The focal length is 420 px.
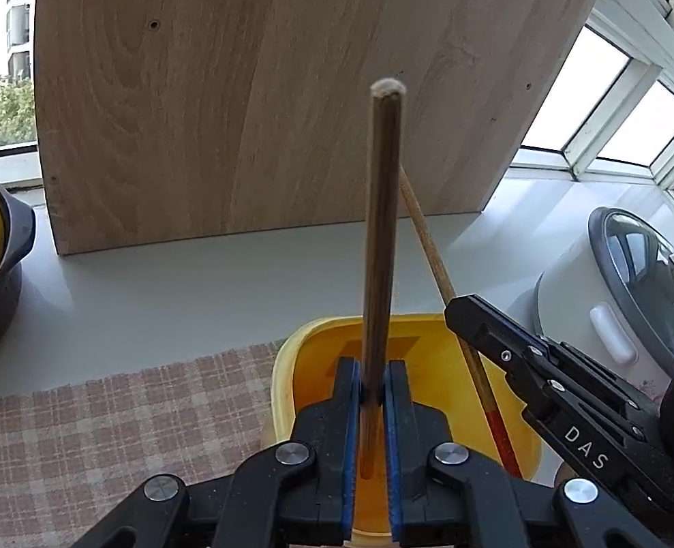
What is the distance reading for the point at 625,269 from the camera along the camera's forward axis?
1.242 feet

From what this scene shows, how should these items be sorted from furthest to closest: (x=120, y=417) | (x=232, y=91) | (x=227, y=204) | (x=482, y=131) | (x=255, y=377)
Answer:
(x=482, y=131) → (x=227, y=204) → (x=255, y=377) → (x=232, y=91) → (x=120, y=417)

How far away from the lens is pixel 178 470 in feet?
0.862

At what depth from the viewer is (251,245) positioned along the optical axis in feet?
1.365

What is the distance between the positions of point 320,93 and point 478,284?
0.298 meters

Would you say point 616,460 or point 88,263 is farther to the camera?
point 88,263

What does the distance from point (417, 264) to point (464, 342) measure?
28.4 cm

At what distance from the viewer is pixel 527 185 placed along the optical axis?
0.719m

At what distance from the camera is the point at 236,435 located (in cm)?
29.5

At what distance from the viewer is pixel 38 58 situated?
8.02 inches

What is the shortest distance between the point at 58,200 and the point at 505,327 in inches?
13.40

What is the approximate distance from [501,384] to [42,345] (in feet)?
1.127

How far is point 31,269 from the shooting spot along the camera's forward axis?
310 millimetres

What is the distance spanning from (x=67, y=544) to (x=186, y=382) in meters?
0.163

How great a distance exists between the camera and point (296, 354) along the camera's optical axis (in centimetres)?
19.7

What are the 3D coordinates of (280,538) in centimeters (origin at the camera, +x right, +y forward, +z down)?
(-1.1, 6.3, 4.7)

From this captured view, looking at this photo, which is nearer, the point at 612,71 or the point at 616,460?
the point at 616,460

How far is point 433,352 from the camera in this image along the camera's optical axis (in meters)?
0.269

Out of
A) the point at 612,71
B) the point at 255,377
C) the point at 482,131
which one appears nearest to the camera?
the point at 255,377

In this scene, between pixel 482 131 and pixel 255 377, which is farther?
pixel 482 131

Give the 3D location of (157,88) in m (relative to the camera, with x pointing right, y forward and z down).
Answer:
(-0.135, 0.270, -0.136)

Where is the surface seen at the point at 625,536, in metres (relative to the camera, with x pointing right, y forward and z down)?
(0.047, 0.047, 0.045)

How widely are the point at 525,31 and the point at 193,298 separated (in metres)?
0.433
